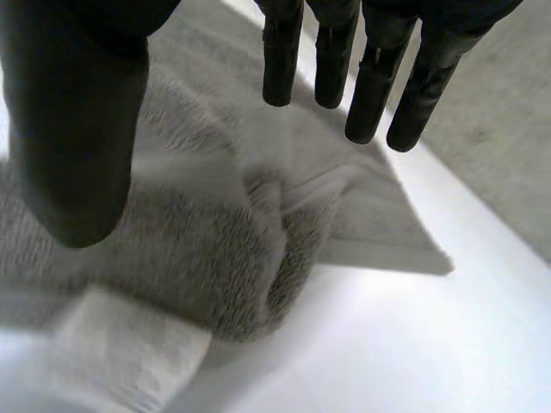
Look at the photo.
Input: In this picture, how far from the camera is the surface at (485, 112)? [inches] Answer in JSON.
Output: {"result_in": 21.8}
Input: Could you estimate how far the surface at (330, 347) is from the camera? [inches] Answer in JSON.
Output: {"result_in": 7.5}
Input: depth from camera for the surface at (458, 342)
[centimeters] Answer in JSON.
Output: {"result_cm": 25.3}
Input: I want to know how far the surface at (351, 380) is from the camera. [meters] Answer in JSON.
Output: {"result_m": 0.181}
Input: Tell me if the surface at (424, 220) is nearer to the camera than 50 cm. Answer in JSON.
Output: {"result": true}
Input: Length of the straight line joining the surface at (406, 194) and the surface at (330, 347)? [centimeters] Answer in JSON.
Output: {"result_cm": 26.7}
